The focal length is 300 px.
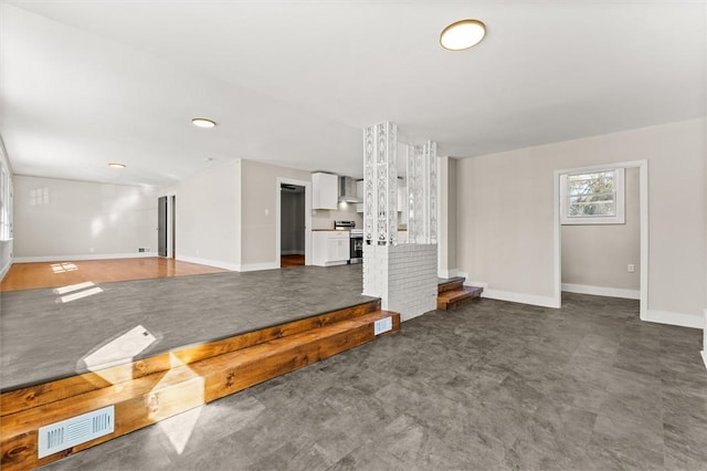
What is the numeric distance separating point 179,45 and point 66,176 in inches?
323

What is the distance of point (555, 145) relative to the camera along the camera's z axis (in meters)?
4.34

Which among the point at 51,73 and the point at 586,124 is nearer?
the point at 51,73

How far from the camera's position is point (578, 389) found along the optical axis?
208 centimetres

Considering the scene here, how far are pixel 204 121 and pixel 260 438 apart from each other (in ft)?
11.7

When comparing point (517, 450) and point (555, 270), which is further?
point (555, 270)

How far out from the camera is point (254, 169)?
19.8ft

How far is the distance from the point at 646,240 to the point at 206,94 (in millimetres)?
5308

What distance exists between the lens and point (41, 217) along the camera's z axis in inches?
305

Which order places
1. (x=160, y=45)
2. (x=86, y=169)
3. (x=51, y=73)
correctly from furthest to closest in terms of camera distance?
1. (x=86, y=169)
2. (x=51, y=73)
3. (x=160, y=45)

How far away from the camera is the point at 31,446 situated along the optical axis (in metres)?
1.36

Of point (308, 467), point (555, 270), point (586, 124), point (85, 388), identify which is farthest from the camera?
point (555, 270)

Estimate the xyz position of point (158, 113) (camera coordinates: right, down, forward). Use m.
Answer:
(-2.26, -1.42, 3.46)

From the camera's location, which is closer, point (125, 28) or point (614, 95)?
point (125, 28)

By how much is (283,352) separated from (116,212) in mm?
9419

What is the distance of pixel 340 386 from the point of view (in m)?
2.10

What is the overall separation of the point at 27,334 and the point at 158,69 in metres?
2.30

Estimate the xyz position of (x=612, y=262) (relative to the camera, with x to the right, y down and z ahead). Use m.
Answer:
(4.32, 0.45, 4.96)

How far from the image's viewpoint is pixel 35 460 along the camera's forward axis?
4.48ft

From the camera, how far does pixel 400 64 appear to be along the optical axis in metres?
2.35

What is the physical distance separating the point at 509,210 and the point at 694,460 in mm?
3769

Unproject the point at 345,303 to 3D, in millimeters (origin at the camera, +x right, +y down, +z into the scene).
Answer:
(-90, 741, 3246)

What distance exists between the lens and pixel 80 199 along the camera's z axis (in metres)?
8.28
